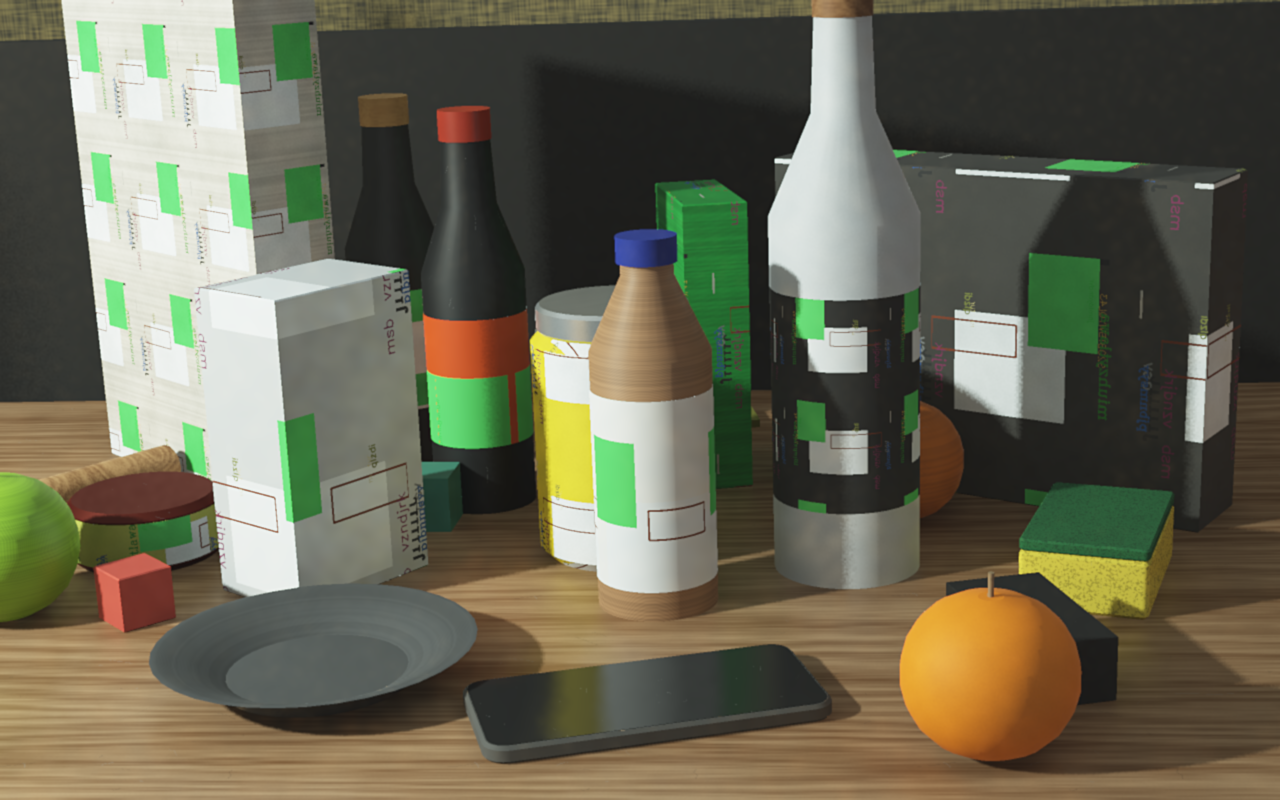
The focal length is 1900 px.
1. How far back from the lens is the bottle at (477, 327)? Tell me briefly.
107.8 centimeters.
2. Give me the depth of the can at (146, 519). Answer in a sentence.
The depth is 101.6 centimeters.
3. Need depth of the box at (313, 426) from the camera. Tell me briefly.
94.8 centimeters or so.
